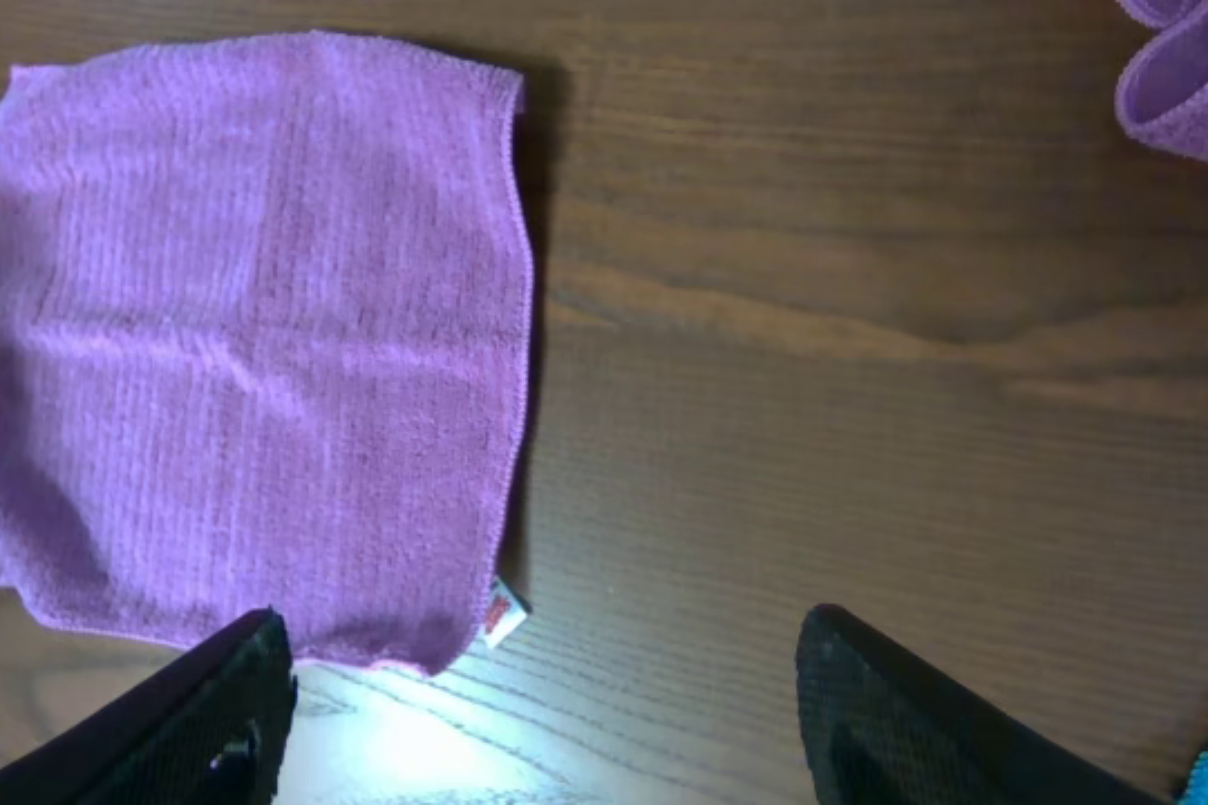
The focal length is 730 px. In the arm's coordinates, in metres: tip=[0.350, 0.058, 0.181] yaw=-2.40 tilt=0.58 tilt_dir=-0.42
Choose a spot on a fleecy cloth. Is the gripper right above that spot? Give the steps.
Fleecy cloth: at (231, 437)
Where the gripper would land: (665, 539)
Error right in the image ≈ -0.196 m
Error up in the image ≈ 0.041 m
Image right, in the arm's axes = (cos(yaw), sin(yaw)) = (cos(-2.40), sin(-2.40)) = (-0.737, -0.675)
Image up, in the arm's axes = (-sin(yaw), cos(yaw)) = (0.675, -0.737)
Move = error right × image right + error up × image up = -0.196 × (-0.737, -0.675) + 0.041 × (0.675, -0.737) = (0.172, 0.102) m
New position = tip + move = (0.350, 0.058) + (0.172, 0.102) = (0.522, 0.160) m
Length of the move = √(0.172² + 0.102²) = 0.200 m
Lined up (within 0.02 m)? 0.200 ≥ 0.02, so no
